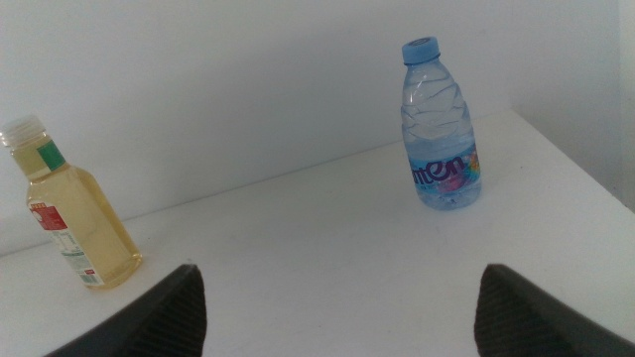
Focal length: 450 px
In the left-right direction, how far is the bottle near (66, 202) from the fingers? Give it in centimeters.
left by 27.1 cm

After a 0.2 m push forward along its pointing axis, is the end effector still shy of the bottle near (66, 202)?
yes

